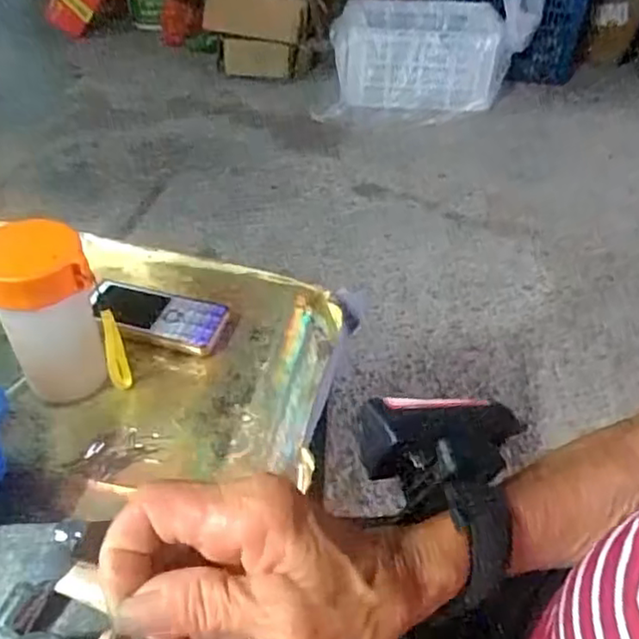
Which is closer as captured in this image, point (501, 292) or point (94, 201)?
point (501, 292)

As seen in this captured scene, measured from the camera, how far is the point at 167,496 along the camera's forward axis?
0.702 ft

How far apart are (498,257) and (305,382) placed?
46.47 inches

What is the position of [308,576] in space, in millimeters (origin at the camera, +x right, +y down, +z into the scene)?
(-4, 85, 213)

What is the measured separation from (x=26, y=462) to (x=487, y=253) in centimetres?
134.8

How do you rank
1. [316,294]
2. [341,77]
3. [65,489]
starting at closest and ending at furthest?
[65,489] → [316,294] → [341,77]

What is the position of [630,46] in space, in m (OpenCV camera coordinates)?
(1.192, -1.043, 2.477)

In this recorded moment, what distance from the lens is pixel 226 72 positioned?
239.0 centimetres

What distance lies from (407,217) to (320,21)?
1005mm

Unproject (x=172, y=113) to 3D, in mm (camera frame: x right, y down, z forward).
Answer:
(-522, -734, 2302)

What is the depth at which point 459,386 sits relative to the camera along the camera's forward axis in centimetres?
132.6

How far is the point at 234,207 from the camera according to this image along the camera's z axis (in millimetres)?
1745

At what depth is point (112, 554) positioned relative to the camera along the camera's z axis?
0.693ft

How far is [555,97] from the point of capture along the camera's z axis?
2349 mm

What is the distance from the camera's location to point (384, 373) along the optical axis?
4.406ft

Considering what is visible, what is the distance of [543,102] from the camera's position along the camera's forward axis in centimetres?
232.8

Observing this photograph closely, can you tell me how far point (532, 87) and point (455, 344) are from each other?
1.418 metres

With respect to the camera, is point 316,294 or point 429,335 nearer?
point 316,294

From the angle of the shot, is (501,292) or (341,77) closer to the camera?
(501,292)

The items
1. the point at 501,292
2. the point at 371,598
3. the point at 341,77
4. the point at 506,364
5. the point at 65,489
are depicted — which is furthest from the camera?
the point at 341,77

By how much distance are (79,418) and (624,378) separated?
1.136 m

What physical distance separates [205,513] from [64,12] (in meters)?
2.720

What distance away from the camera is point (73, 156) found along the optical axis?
1.755 meters
